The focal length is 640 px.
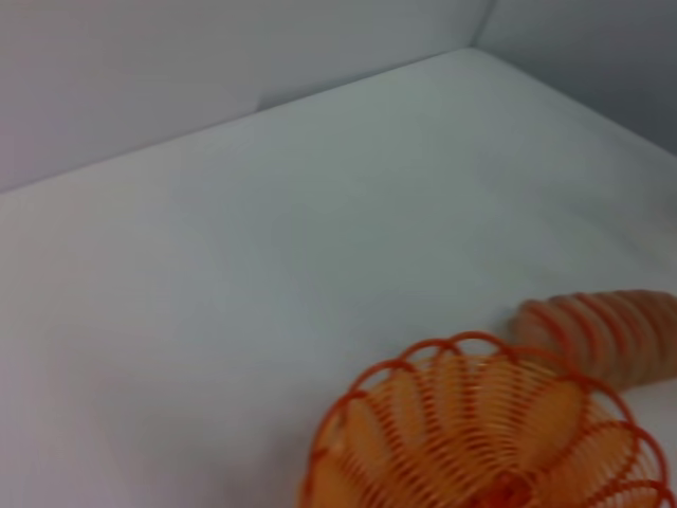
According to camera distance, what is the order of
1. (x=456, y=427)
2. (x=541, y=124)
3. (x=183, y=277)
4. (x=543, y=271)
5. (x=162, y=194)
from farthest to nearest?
1. (x=541, y=124)
2. (x=543, y=271)
3. (x=162, y=194)
4. (x=183, y=277)
5. (x=456, y=427)

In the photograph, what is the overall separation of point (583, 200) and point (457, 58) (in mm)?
266

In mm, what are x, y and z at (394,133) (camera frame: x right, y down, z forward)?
(54, -106, 556)

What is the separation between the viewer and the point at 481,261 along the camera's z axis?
0.447 m

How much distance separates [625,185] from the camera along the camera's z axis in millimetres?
612

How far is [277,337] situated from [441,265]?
5.56 inches

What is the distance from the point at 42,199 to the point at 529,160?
415mm

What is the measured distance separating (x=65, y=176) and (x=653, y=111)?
25.38 inches

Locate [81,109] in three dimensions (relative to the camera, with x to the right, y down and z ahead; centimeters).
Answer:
(-14.3, -8.5, 37.4)

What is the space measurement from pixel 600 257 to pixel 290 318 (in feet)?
0.889

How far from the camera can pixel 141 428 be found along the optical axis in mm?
278

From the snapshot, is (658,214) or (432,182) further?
(658,214)

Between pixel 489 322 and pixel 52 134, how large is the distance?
0.916 feet

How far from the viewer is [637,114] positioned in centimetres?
75.1

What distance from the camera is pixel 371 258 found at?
413 mm

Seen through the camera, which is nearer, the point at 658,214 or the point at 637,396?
the point at 637,396

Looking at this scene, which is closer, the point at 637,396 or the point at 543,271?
the point at 637,396

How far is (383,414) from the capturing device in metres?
0.278

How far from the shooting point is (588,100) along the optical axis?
2.510ft

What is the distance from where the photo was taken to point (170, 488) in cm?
26.1

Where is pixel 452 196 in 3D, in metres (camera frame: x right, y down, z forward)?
(0.094, -0.048, 0.504)

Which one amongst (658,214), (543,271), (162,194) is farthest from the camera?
(658,214)

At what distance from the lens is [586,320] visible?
0.364 metres
